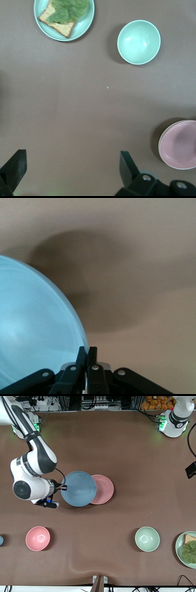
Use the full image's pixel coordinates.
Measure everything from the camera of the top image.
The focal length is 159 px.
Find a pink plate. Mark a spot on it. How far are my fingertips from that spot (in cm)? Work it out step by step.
Where the fingertips would meet: at (73, 159), depth ~ 16.4 cm
Pink plate: at (183, 143), depth ~ 58.9 cm
Ahead = object depth - fingertip depth = 58.9 - 16.4 = 42.5 cm
Right of the fingertips ~ 38.8 cm
Down from the fingertips ~ 10.4 cm
Total distance = sqrt(ahead**2 + right**2 + down**2) = sqrt(42.5**2 + 38.8**2 + 10.4**2) = 58.5 cm
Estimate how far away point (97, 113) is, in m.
0.602
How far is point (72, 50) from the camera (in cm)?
56.4
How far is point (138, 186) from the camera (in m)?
0.097
